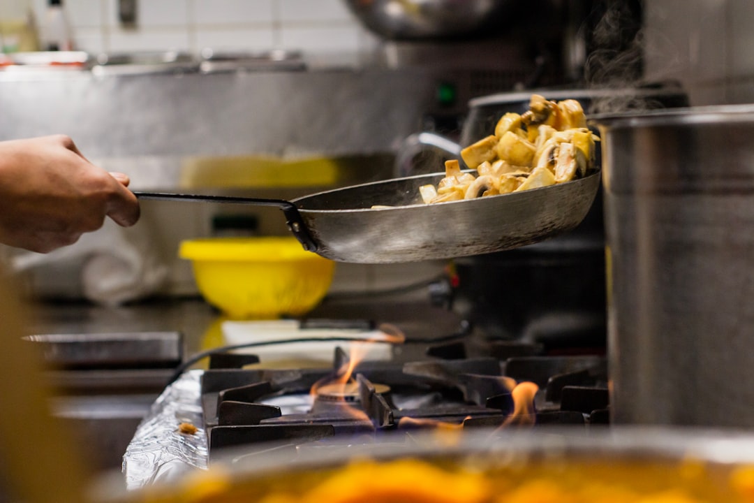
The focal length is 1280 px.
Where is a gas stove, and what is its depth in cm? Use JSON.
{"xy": [365, 398], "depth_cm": 131.7}
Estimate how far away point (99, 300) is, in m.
2.162
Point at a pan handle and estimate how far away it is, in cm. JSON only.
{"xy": [236, 200], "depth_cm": 113.2}
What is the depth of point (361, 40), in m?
2.370
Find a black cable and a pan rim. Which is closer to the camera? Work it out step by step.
Black cable: pixel (290, 341), depth ≈ 159.1 cm
Pan rim: pixel (419, 205), depth ≈ 113.9 cm
Comparison: 113.9 < 159.1
Closer: pan rim
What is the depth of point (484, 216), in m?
1.139
